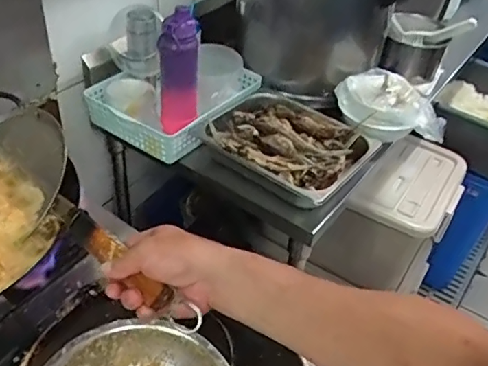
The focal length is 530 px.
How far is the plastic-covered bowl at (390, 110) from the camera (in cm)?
119.3
